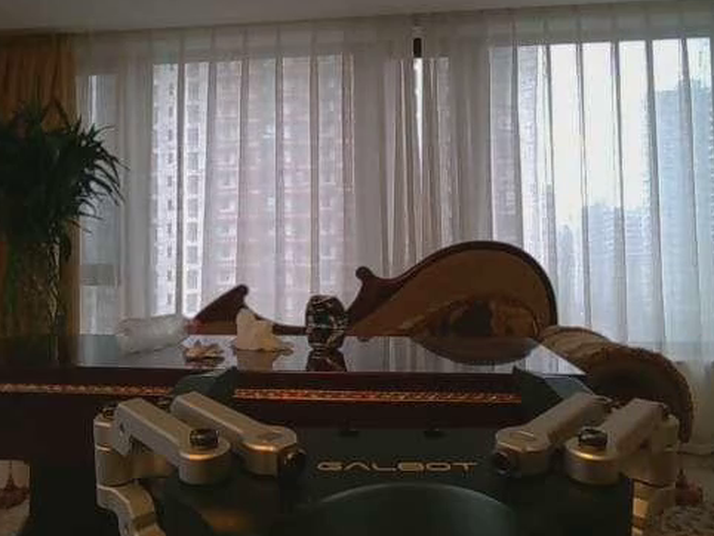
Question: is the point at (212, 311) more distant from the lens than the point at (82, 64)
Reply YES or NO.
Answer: NO

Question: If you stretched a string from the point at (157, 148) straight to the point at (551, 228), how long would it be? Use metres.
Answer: approximately 2.21 m

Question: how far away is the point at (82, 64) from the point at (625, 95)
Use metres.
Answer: approximately 3.04 m

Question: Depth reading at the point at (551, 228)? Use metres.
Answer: approximately 3.03 m

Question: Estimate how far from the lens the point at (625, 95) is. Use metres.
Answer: approximately 2.98 m

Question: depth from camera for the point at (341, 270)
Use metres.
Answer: approximately 3.13 m

